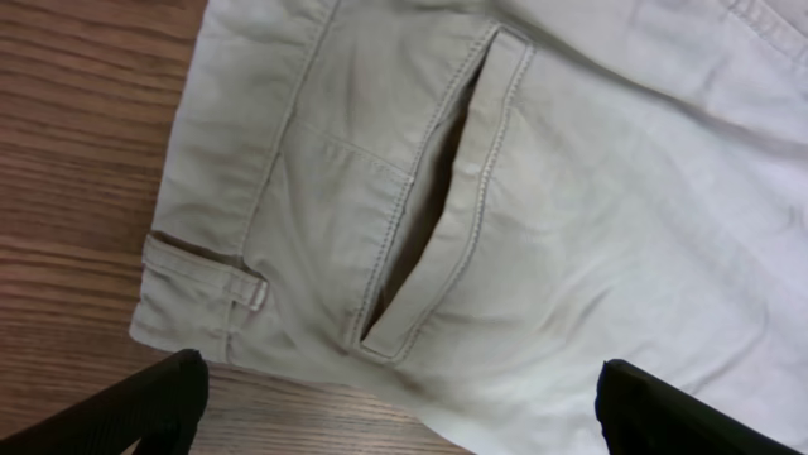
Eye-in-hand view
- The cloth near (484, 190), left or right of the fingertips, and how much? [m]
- 0.04 meters to the right
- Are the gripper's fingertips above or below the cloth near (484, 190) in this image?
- below
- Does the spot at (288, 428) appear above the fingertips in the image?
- no
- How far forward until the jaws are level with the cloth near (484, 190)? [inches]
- 5 inches
